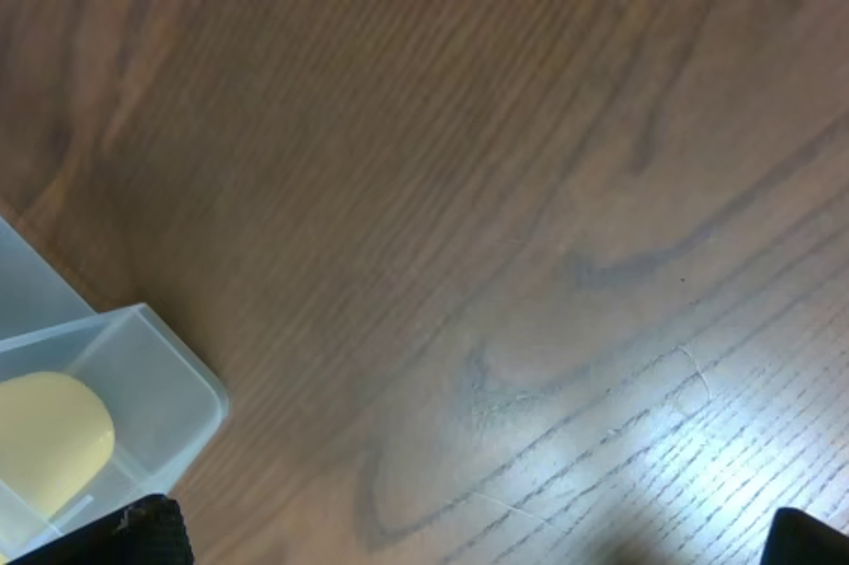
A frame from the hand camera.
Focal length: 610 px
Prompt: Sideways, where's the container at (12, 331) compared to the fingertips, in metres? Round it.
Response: 0.23 metres to the left

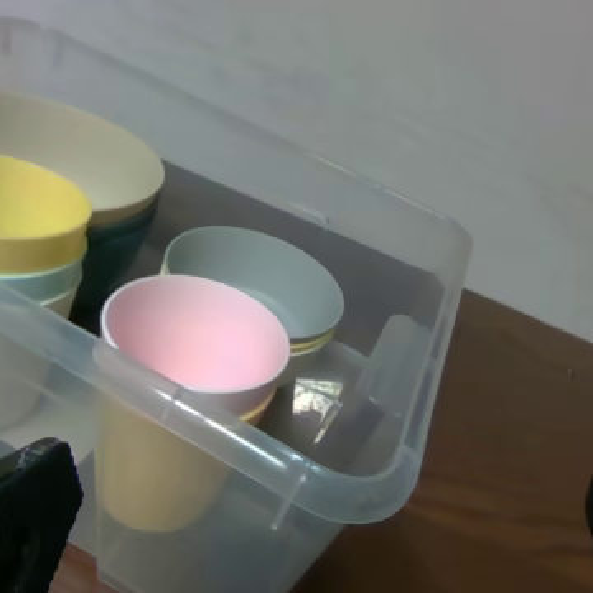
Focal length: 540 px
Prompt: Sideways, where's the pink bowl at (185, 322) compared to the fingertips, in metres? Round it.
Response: 0.06 metres to the left

